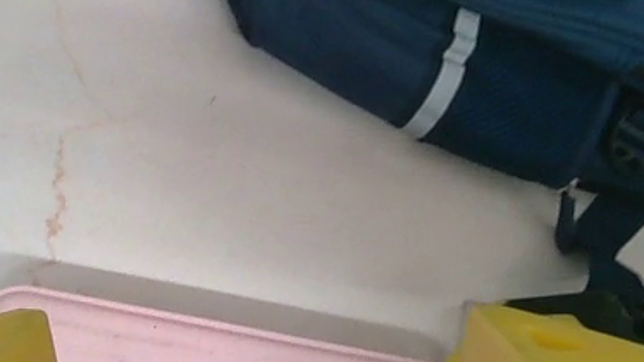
Prompt: Nudging the grey reflective strip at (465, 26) so it sits further from the image's vertical centre line means moving it which way, left or right?
Response: right

Prompt: If the photo were mistakenly rotated 180 degrees and then flipped left-to-right, which side of centre would the grey reflective strip be on, left or right?
Response: right

